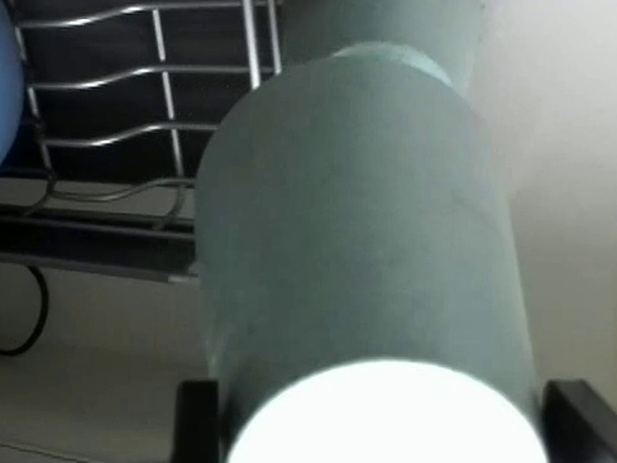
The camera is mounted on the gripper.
**Could you estimate how far the cup at pixel 367,233 is from the camera?**
0.167 m

**Please tell me the depth of the spot at pixel 599,63 as seen from the camera.**
0.448 m

**What's the range from the camera to the spot at pixel 62,405?**
0.613 m

**The spot at pixel 286,92 to the cup at pixel 367,233, how far?**
0.050 m

**Is the spot at pixel 286,92 located more distant from the camera compared to the spot at pixel 502,450? Answer yes or no.**
Yes

